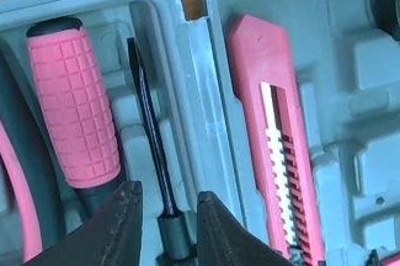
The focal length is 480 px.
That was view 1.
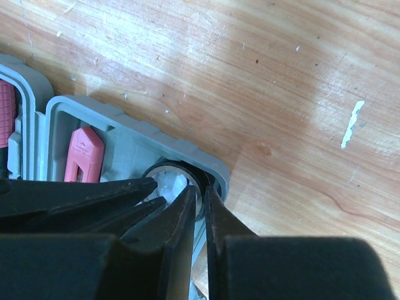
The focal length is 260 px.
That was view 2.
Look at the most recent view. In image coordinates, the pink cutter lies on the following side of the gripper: left.
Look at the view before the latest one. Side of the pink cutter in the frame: right.
